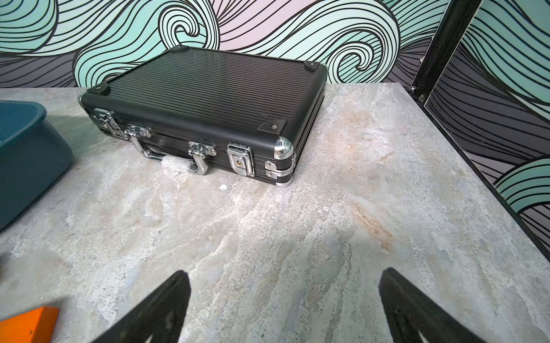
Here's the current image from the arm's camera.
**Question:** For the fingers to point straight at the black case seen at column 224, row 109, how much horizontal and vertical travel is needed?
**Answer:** left 67 millimetres; up 45 millimetres

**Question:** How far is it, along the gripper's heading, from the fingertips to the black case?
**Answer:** 178 millimetres

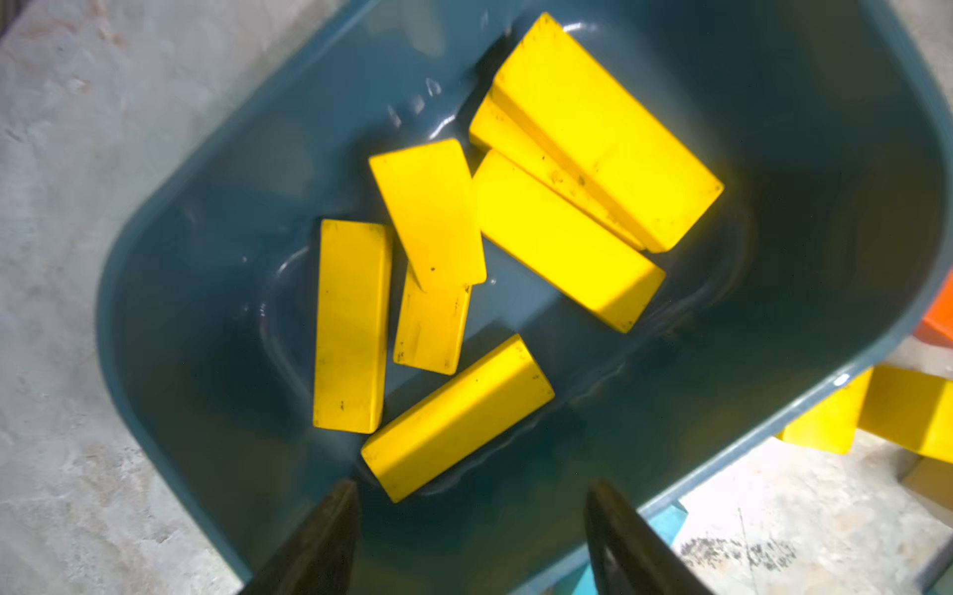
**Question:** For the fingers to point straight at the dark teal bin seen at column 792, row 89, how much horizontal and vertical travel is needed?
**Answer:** right 102 millimetres; up 96 millimetres

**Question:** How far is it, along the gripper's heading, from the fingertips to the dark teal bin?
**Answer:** 60 millimetres

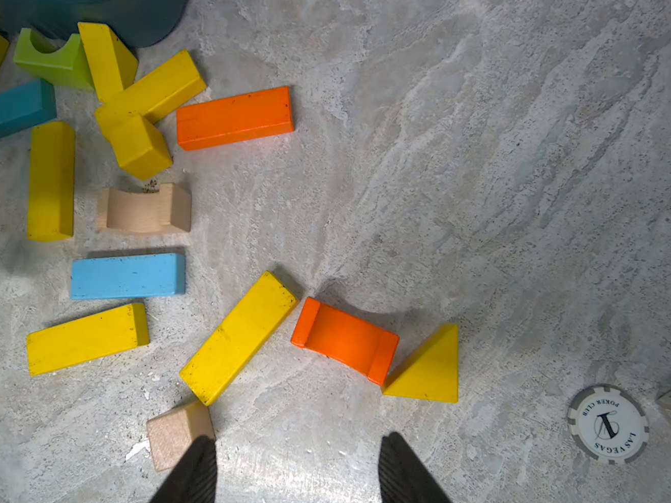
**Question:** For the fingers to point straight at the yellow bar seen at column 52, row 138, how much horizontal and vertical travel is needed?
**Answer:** left 196 millimetres; up 44 millimetres

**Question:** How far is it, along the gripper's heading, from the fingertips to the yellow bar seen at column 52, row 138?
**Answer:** 231 millimetres

